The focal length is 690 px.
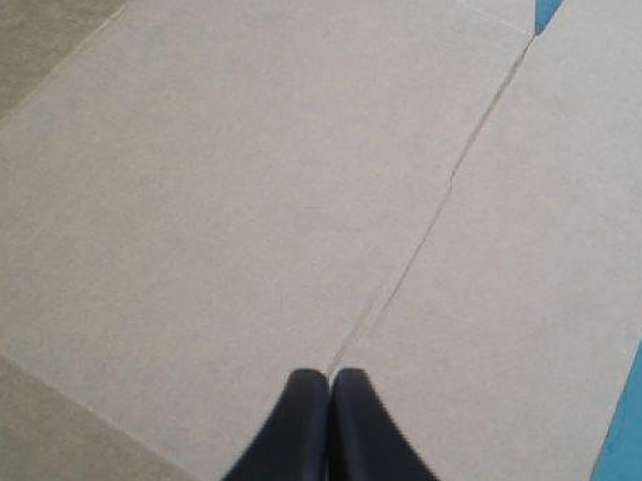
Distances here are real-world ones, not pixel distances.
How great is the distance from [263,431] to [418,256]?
210mm

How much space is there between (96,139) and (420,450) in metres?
0.193

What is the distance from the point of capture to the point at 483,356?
0.278 m

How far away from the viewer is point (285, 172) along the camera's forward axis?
314 mm

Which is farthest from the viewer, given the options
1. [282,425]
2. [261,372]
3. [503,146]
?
[503,146]

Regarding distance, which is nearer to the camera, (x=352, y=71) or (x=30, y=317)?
(x=30, y=317)

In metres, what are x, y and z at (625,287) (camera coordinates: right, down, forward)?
(0.130, 0.020, 0.299)

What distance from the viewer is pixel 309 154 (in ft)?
1.051

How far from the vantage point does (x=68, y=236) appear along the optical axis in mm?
289

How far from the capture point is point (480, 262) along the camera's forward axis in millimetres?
299

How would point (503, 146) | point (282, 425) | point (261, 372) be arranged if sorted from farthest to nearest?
point (503, 146) > point (261, 372) > point (282, 425)

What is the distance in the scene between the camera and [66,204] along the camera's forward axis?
29.6 cm

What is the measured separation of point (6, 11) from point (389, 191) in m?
0.213

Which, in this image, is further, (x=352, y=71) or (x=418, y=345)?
(x=352, y=71)

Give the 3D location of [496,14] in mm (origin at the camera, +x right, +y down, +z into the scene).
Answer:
(95, -123, 379)

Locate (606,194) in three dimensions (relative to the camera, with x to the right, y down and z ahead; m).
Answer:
(0.132, -0.021, 0.323)

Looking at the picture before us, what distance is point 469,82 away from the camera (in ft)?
1.154

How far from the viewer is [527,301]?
0.957 ft

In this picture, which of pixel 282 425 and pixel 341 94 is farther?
pixel 341 94

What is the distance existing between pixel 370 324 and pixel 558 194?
0.112 m

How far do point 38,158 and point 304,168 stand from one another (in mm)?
117

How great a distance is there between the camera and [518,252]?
0.995 feet

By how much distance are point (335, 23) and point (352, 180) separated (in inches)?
3.96
